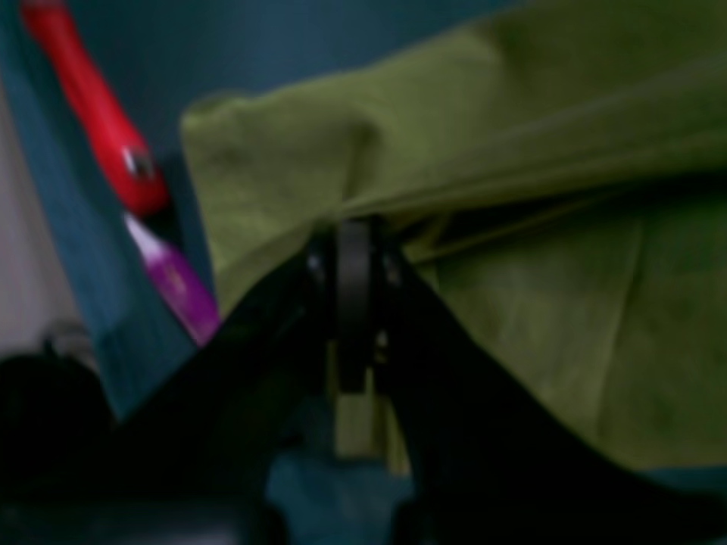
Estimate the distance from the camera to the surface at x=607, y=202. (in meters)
0.135 m.
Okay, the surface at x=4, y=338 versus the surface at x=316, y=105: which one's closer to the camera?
The surface at x=316, y=105.
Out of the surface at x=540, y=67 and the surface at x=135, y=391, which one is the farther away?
The surface at x=135, y=391.
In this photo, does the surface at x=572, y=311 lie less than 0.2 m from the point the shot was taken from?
Yep.
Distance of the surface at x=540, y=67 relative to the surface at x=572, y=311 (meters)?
0.079 m.
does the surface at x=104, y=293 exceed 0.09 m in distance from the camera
Yep.
